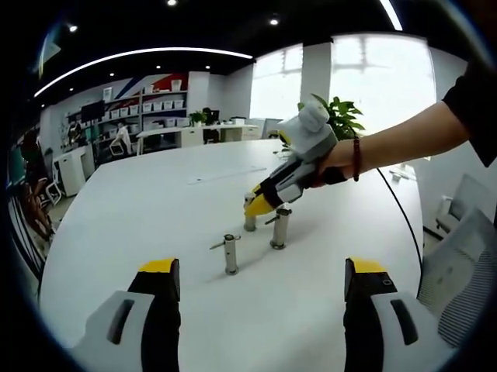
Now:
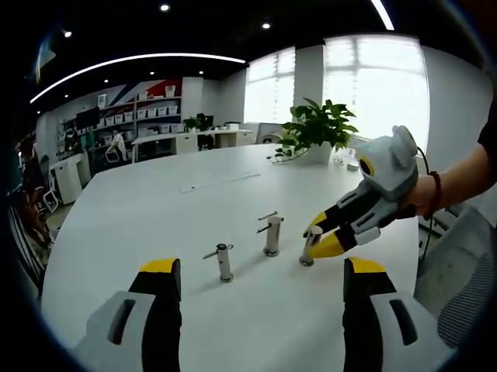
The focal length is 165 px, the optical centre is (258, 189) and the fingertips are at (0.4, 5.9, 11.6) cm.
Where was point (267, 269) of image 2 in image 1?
[273, 262]
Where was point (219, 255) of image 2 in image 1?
[226, 246]
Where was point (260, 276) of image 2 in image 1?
[266, 269]
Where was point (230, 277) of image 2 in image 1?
[235, 269]
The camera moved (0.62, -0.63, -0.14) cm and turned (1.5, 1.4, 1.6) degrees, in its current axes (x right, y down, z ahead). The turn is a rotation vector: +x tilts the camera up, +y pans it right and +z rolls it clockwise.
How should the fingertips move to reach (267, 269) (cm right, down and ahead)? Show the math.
Same point in image 1: (273, 262)
Lens distortion: small
Corrected for the turn = (273, 262) rotated by (-1.5, -1.4, -1.6) degrees = (271, 267)
Disparity in x = 271 − 267 = 4 px, too small to triangulate
Depth ≈ 22.1 cm
Right of the camera ≈ 1.3 cm
Down from the camera ≈ 11.8 cm
From the fingertips = (right, down, depth) − fingertips = (1.3, 11.8, 22.1) − (0.4, 5.9, 11.6) = (0.9, 5.9, 10.5) cm
Is that point where the fingertips would close? no
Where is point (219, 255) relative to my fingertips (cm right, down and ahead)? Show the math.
Same point in image 1: (226, 246)
Lens distortion: small
Corrected for the turn = (226, 246) rotated by (-1.5, -1.4, -1.6) degrees = (223, 252)
Disparity in x = 223 − 219 = 4 px, too small to triangulate
Depth ≈ 17.4 cm
Right of the camera ≈ -4.5 cm
Down from the camera ≈ 7.6 cm
From the fingertips = (right, down, depth) − fingertips = (-4.5, 7.6, 17.4) − (0.4, 5.9, 11.6) = (-4.9, 1.7, 5.8) cm
Is that point where the fingertips would close? no
